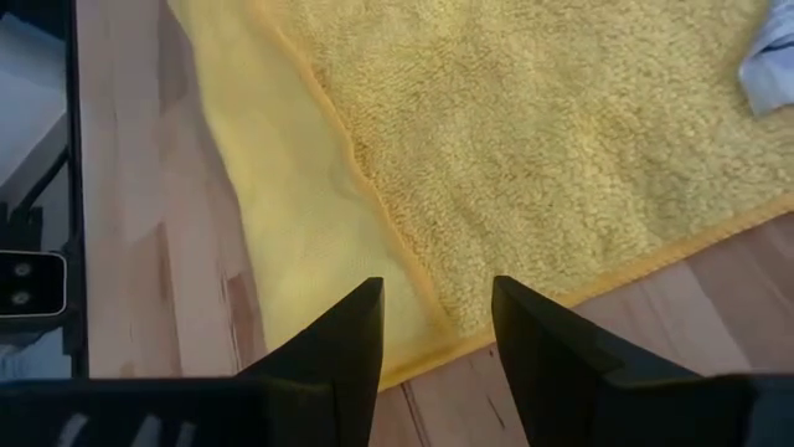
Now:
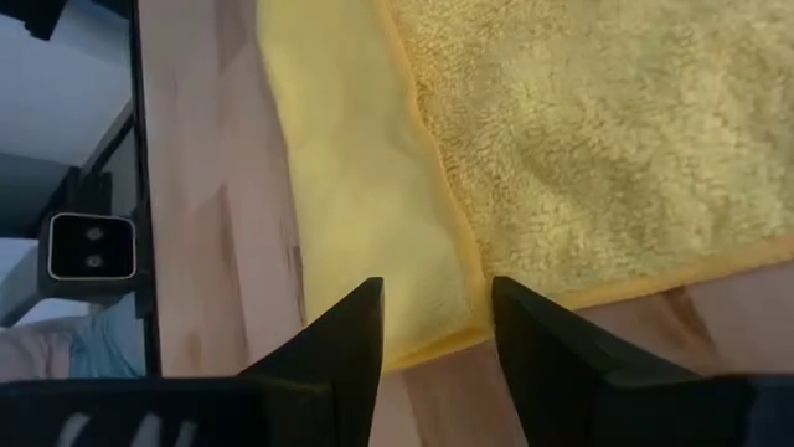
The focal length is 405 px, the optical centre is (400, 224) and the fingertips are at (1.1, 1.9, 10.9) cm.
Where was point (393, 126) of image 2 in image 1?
[336, 177]
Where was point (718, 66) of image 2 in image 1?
[590, 128]
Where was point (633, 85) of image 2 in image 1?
[533, 143]
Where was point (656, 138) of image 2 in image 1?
[554, 185]
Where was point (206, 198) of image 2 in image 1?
[143, 233]
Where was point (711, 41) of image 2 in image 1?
[583, 111]
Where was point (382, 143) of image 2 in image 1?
[327, 191]
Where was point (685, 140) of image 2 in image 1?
[574, 186]
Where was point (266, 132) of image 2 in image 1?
[204, 175]
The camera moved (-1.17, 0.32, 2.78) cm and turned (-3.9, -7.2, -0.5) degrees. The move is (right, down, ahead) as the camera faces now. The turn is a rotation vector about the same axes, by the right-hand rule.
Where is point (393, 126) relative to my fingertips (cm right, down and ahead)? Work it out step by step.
Match in image 1: (336, 177)
Lens distortion: small
With the camera's turn undone = (336, 177) rotated by (3.9, 7.2, 0.5) degrees = (388, 149)
Disparity in y = 149 - 126 = 23 px
Pixels from centre = 149 - 224 = -75 px
Depth = (focal length × move down - pixels from centre × move ahead) / disparity = (405 × 0.32 - (-75) × 2.78) / 23 = (129.6 - (-208.5)) / 23 = 338.1 / 23 = 14.7 cm
Right of the camera = (x - centre x) × depth / focal length = (393 - 400) × 14.7 / 405 = -0.3 cm
Down from the camera = (y - centre y) × depth / focal length = (126 - 224) × 14.7 / 405 = -3.6 cm
From the fingertips = (right, down, depth) - fingertips = (-0.3, -3.6, 14.7) - (1.1, 1.9, 10.9) = (-1.4, -5.5, 3.8) cm
Between the fingers? no
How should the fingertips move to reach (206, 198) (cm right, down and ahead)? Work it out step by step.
Match in image 1: (143, 233)
Lens distortion: small
With the camera's turn undone = (143, 233) rotated by (3.9, 7.2, 0.5) degrees = (209, 204)
Disparity in y = 204 - 198 = 6 px, too small to triangulate
Depth by eye ≈ 23.3 cm
Right of the camera = (x - centre x) × depth / focal length = (206 - 400) × 23.3 / 405 = -11.2 cm
Down from the camera = (y - centre y) × depth / focal length = (198 - 224) × 23.3 / 405 = -1.5 cm
From the fingertips = (right, down, depth) - fingertips = (-11.2, -1.5, 23.3) - (1.1, 1.9, 10.9) = (-12.3, -3.4, 12.4) cm
Between the fingers? no
